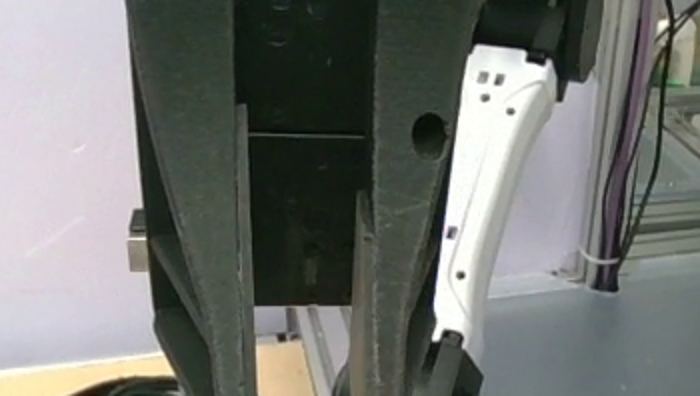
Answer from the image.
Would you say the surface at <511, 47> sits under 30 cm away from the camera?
No
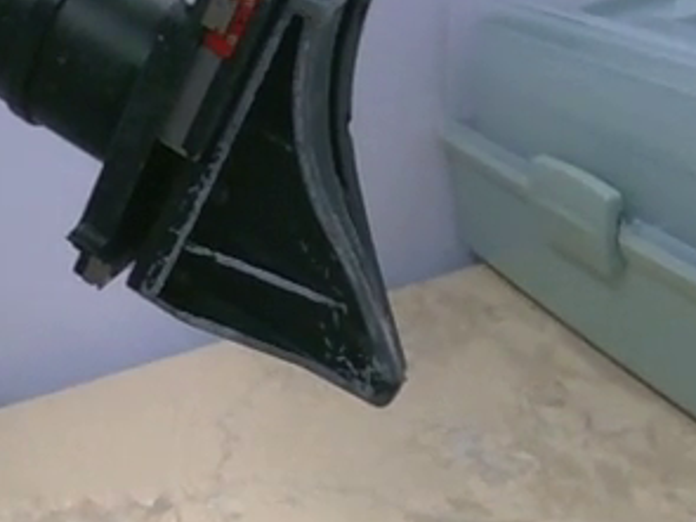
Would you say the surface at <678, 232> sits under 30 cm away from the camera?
No
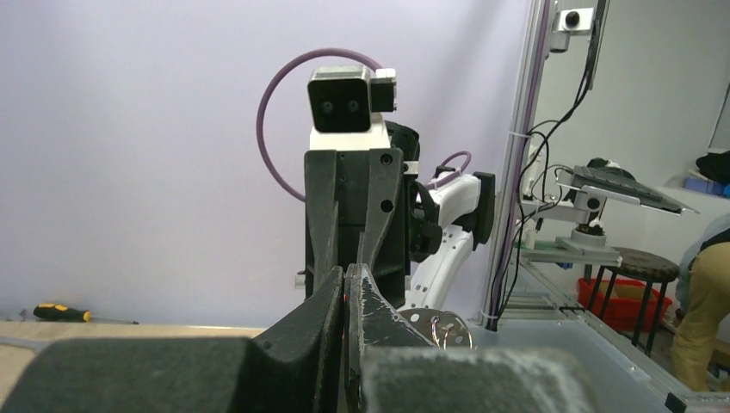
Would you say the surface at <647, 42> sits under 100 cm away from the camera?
No
